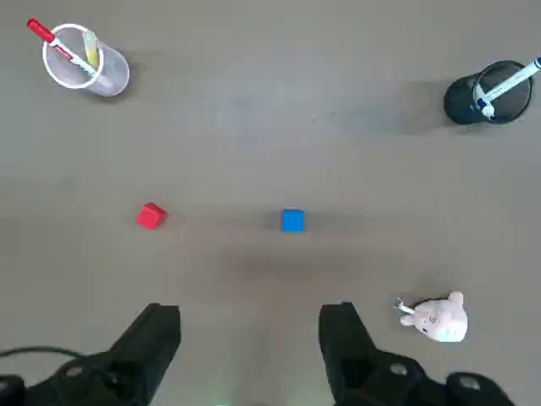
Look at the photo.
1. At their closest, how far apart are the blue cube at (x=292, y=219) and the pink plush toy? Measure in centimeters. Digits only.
23.3
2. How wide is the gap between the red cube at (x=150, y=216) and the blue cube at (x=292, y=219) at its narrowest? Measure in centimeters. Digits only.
21.1
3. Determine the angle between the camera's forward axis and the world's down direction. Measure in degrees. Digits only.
9
